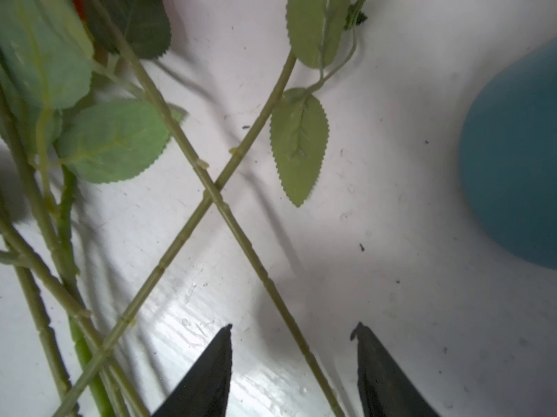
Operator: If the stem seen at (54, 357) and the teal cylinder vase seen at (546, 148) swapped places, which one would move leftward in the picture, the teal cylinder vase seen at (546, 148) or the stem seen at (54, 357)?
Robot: the teal cylinder vase
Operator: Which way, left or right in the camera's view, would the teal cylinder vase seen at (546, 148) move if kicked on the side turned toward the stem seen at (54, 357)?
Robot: right
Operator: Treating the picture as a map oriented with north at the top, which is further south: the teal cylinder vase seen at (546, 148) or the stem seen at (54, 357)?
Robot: the stem
